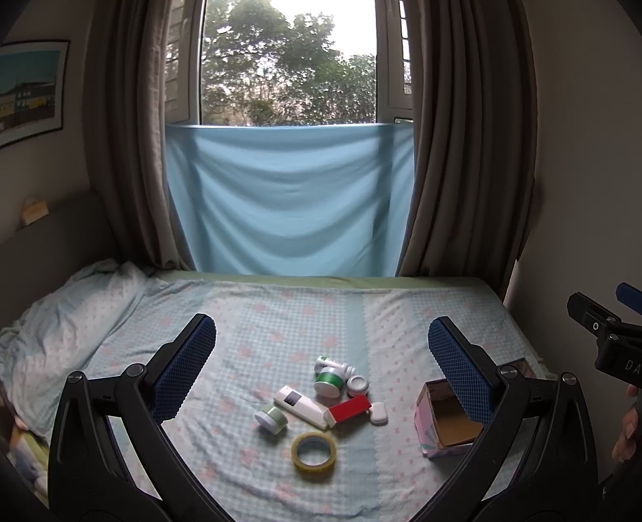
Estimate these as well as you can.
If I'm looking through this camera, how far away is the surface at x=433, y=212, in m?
Roughly 0.927 metres from the viewpoint.
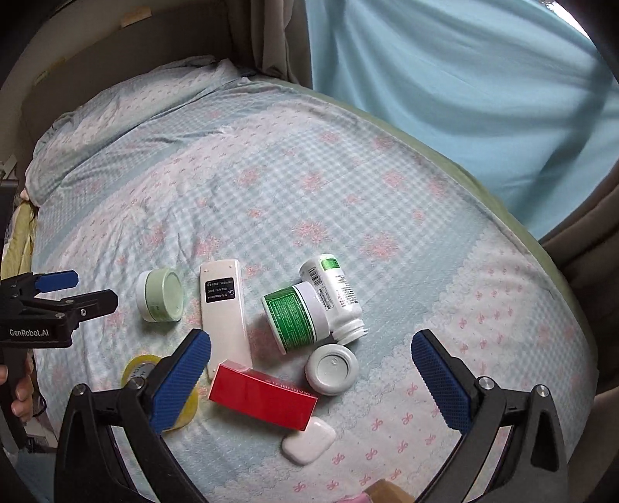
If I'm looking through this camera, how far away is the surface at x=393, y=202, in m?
Roughly 0.380 metres from the viewpoint.
